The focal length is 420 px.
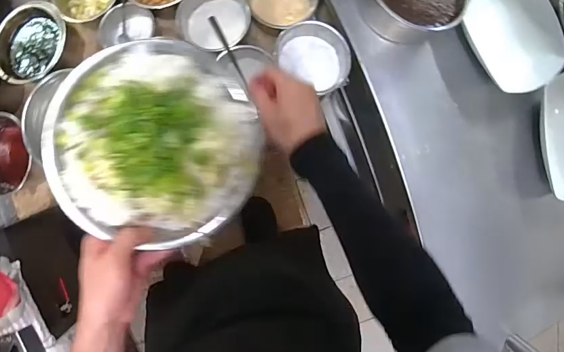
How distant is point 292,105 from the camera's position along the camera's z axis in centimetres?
52.1

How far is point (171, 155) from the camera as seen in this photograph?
0.398 meters

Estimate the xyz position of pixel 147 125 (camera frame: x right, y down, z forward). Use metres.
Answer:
(-0.127, -0.049, 0.383)

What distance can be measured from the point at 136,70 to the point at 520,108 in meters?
0.644

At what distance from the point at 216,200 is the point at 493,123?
1.654 feet

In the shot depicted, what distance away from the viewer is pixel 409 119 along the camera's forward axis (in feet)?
2.189

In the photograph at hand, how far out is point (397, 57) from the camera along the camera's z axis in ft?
2.188

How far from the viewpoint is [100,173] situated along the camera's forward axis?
1.326ft

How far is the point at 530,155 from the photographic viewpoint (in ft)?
2.204

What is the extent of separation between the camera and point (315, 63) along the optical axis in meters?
0.700

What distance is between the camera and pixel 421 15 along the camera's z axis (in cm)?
56.9

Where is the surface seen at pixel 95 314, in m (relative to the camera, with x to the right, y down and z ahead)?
(-0.197, 0.153, 0.403)

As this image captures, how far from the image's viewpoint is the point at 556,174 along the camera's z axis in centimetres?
61.4

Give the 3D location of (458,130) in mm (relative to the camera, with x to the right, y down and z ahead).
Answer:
(302, -76, 659)
